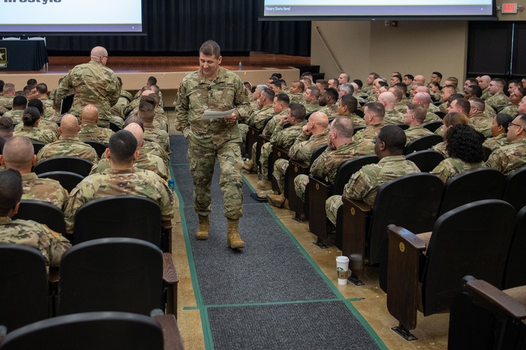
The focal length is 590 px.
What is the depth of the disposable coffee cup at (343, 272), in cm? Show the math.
Endpoints: (342, 255), (343, 285)
True size ~ 20.0 cm
Size in the image = sqrt((343 - 342)**2 + (285 - 255)**2) = 30 px
Distance = focal length * true size / size in the image = 590 * 20.0 / 30 = 393.3 cm
